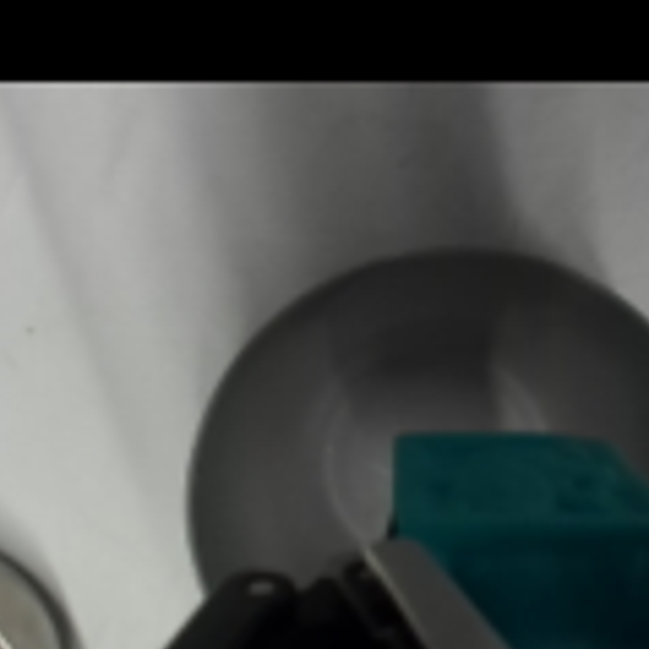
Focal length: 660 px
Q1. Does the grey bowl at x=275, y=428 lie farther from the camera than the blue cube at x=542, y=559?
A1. Yes.

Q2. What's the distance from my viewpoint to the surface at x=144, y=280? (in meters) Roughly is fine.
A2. 0.27m.

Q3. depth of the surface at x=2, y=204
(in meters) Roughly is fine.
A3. 0.27m.

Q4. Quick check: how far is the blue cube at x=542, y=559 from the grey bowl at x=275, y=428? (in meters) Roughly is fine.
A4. 0.15m.

